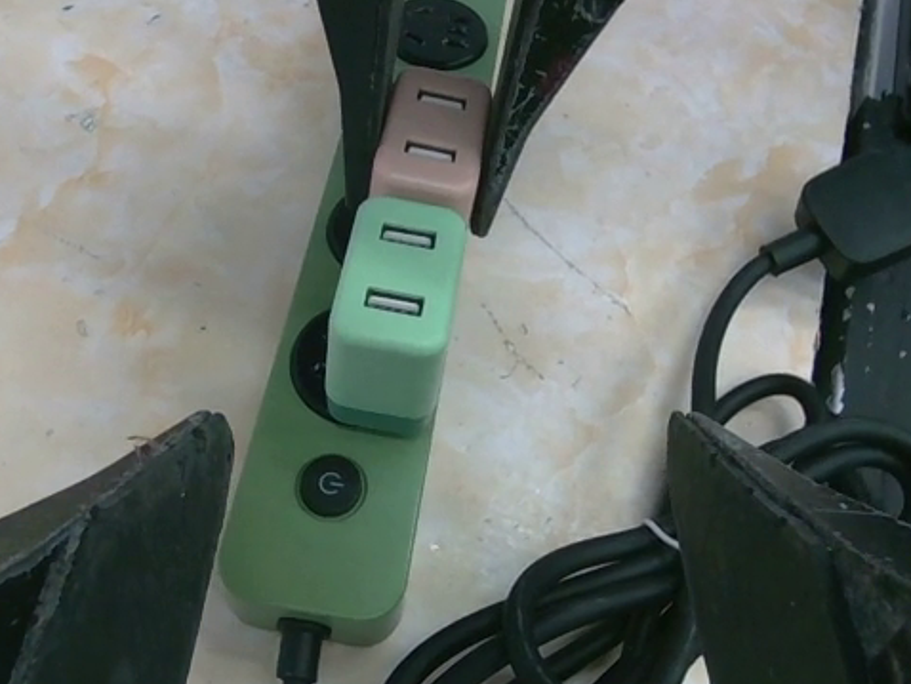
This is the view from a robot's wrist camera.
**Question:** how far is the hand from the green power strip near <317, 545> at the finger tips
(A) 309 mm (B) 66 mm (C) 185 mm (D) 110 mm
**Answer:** B

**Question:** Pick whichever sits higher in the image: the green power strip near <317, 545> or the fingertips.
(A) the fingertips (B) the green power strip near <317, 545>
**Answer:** A

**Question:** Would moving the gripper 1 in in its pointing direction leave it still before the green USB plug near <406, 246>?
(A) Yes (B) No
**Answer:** A

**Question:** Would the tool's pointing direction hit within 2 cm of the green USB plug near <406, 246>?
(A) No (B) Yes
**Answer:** B

